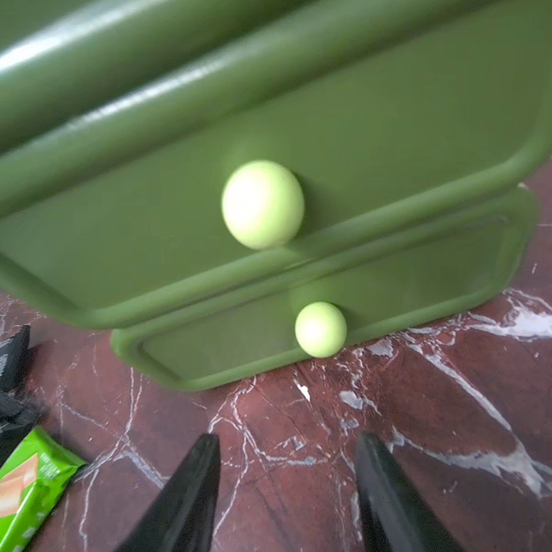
**When painting this scene from back to front, would the round pale green knob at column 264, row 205 be painted before the green packet at column 15, row 503?**
No.

**Reading the picture like a line of English text, which of the green packet at column 15, row 503 or the round pale green knob would you reach first?**
The green packet.

**Scanning the photo from the right edge inward, does the green packet at column 15, row 503 show up earlier than the round pale green knob?**
No.

**Is the left half of the image free of the part of the drawer at column 427, row 273?**
Yes.

**In a NumPy image array indexed as img[row, col] with row 0 at the top, is the row index of the round pale green knob larger than that of the green packet at column 15, row 503?**
No.

**Would it be correct to say the green packet at column 15, row 503 sits farther from the lens than the round pale green knob?**
Yes.

